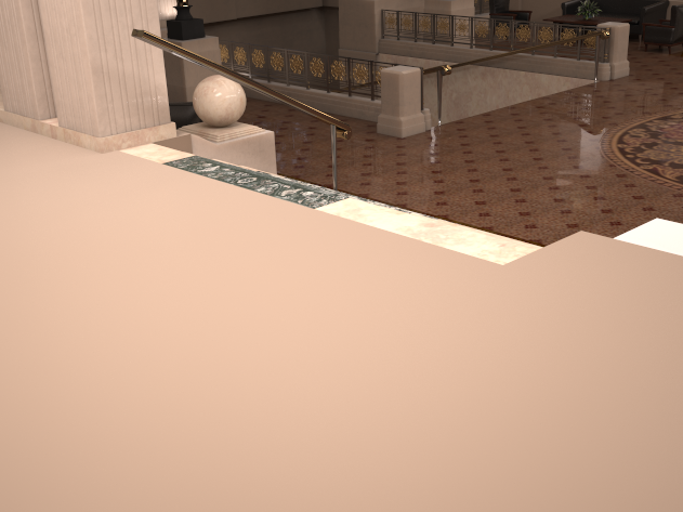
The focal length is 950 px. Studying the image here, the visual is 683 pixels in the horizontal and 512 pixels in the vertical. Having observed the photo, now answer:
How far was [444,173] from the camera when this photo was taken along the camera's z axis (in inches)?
416

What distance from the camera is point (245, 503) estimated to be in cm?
326

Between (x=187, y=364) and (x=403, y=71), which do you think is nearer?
(x=187, y=364)

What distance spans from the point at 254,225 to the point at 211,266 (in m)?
0.73

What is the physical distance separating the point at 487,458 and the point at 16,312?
8.79ft

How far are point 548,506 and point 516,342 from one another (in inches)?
50.0

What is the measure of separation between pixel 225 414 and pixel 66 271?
6.61 ft

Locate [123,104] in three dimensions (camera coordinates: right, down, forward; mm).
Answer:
(-1805, -1251, 8033)

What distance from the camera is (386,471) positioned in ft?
11.2

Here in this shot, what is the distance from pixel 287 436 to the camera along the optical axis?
12.0ft

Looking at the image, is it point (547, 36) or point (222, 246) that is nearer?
point (222, 246)

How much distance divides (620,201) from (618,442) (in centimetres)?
623

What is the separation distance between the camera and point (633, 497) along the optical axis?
10.5 ft

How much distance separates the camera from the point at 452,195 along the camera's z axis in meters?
9.81

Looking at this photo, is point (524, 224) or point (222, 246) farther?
point (524, 224)

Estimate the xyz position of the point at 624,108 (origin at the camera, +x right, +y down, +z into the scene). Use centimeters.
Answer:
(389, -202, 1326)

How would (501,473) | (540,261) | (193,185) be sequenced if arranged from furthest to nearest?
(193,185) > (540,261) > (501,473)

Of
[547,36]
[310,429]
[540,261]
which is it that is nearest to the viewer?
[310,429]

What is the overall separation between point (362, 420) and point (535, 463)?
28.1 inches

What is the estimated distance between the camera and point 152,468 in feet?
11.5

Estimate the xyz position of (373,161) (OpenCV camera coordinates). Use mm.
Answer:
(377, -1084, 11136)

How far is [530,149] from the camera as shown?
1139 cm

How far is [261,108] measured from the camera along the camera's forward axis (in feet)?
46.4
